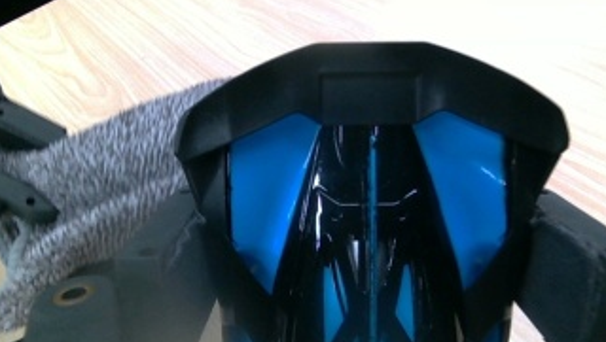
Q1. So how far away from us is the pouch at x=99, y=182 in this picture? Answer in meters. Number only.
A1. 0.150

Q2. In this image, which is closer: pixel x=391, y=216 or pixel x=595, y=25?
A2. pixel x=391, y=216

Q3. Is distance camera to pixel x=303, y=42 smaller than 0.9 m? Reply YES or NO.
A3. YES

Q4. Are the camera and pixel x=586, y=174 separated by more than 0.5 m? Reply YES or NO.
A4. NO

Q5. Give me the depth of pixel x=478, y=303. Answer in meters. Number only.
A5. 0.072

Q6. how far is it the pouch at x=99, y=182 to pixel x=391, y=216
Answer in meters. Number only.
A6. 0.117

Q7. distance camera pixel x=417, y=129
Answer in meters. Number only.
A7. 0.068

